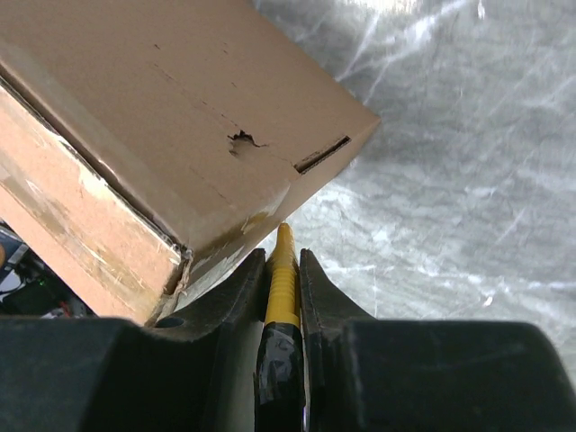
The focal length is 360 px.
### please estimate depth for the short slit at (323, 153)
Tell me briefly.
Around 0.156 m.

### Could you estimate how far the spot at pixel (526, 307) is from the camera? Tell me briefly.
I'd estimate 0.240 m.

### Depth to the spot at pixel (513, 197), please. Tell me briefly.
Close to 0.215 m.

